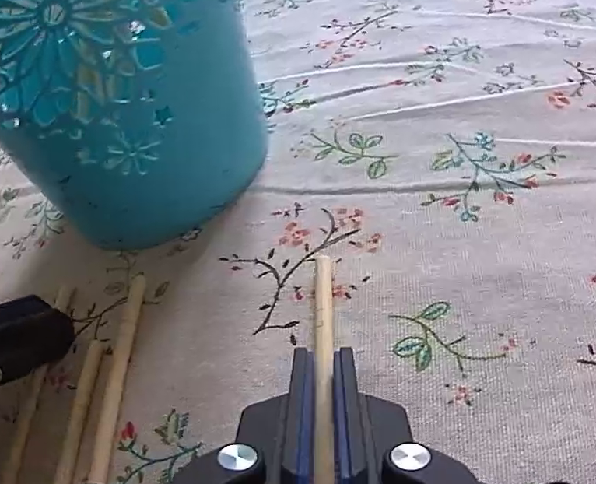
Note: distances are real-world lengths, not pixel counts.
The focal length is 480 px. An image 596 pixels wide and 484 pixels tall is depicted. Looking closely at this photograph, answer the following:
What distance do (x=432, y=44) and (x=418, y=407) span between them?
184mm

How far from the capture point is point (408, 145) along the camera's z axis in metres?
0.182

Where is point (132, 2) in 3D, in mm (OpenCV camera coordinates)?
(-47, -67, 117)

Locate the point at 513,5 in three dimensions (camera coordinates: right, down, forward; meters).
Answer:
(0.124, -0.139, 0.234)

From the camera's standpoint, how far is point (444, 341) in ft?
0.417

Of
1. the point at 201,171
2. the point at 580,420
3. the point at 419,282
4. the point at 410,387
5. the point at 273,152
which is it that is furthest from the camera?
the point at 273,152

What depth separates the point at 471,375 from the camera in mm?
118

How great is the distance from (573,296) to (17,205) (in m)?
0.263

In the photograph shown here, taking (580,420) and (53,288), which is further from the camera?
(53,288)

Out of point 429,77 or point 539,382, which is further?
point 429,77

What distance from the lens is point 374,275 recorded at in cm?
14.8

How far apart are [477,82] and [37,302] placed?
0.671 ft

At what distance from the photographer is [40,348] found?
14.5 centimetres

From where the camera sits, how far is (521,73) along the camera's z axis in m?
0.194

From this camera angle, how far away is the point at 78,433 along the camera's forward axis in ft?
0.448

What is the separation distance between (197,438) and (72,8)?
125 mm

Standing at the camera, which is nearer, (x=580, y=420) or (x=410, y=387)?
(x=580, y=420)

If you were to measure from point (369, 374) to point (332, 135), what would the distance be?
10.8cm

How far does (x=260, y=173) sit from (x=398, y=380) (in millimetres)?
105

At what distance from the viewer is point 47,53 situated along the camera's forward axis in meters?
0.114

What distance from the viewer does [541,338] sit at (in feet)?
0.387

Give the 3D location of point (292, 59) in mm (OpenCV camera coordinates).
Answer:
(-4, -99, 247)

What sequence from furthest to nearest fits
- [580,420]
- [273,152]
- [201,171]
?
1. [273,152]
2. [201,171]
3. [580,420]
